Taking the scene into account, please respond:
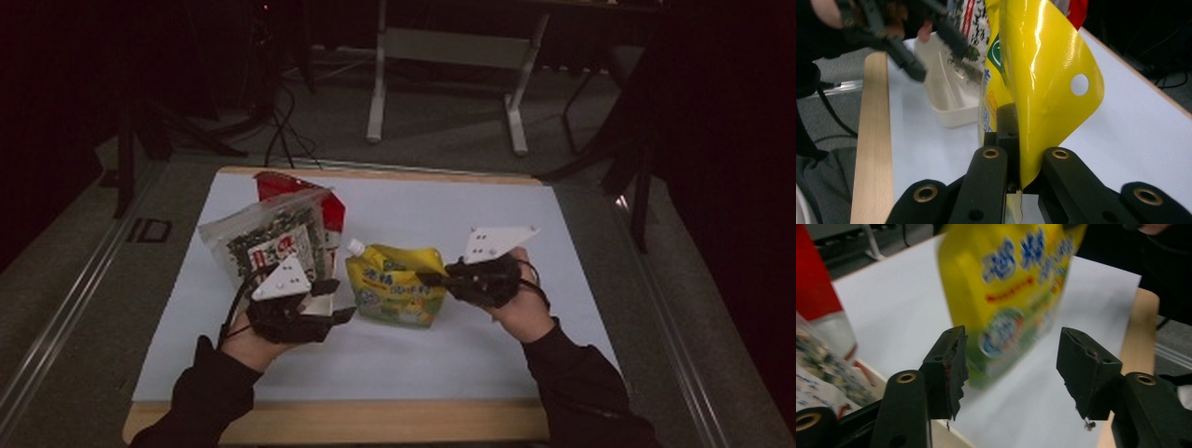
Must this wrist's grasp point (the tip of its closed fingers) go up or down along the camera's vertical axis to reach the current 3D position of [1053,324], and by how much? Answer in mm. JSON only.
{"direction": "up", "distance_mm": 25}

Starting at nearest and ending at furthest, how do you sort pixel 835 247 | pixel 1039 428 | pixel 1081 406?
pixel 1081 406 → pixel 1039 428 → pixel 835 247

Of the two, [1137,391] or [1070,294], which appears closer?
[1137,391]

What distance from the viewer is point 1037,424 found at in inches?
8.81

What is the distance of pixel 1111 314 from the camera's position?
363 mm

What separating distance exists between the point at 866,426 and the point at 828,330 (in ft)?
0.486

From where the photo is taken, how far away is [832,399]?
13.1 cm

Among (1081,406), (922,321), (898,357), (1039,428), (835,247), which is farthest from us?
(835,247)

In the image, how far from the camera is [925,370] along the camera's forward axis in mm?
72

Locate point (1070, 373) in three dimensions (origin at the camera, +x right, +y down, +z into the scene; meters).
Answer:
(0.035, 0.017, 0.092)

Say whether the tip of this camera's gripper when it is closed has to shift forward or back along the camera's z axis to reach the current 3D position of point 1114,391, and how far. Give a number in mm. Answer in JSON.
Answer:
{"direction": "back", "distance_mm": 37}

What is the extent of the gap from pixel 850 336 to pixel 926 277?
25.5 cm

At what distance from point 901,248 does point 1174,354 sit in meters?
2.209

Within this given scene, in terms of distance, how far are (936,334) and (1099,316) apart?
281mm

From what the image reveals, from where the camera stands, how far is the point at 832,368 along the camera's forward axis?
0.143 metres

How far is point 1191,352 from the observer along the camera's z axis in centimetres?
112.9

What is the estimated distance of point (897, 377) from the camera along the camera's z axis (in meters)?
0.069

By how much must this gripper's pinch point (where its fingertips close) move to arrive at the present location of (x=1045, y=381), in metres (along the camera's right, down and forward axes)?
(0.058, 0.052, 0.149)

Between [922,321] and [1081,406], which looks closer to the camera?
[1081,406]

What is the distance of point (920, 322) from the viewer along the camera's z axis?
1.057 ft

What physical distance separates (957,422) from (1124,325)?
314 mm

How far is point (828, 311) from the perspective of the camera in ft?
0.533

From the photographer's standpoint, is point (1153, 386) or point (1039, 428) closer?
point (1153, 386)

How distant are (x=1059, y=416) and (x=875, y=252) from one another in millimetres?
1924

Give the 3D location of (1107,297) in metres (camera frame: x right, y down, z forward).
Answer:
(0.227, -0.076, 0.399)

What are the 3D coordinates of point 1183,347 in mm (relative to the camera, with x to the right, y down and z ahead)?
(1091, 69, 1152)

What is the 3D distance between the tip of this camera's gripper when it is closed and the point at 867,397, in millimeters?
143
